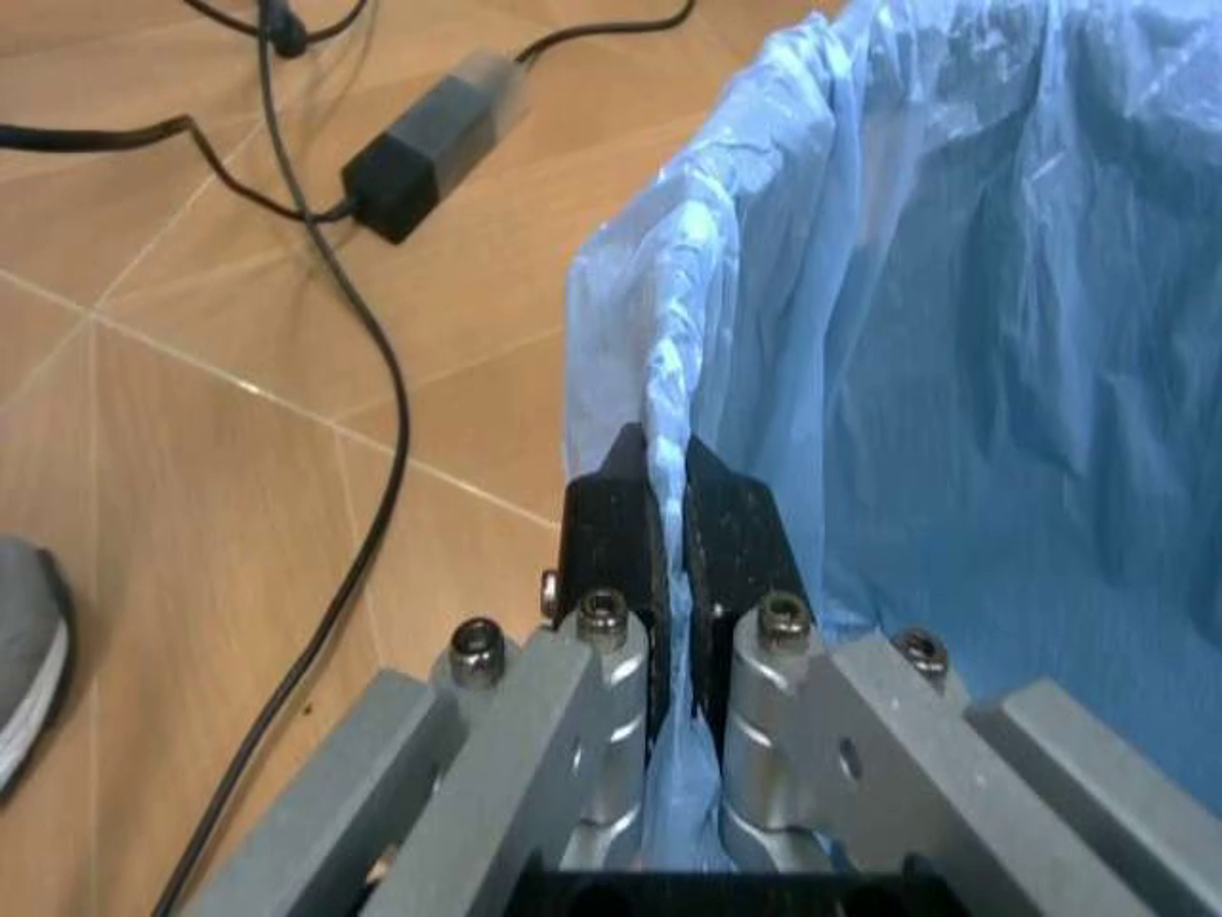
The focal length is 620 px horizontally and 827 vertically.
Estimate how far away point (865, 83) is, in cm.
15.5
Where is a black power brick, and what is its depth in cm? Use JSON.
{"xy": [436, 144], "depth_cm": 47.7}
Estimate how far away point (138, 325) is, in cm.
42.3
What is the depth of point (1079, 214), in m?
0.163
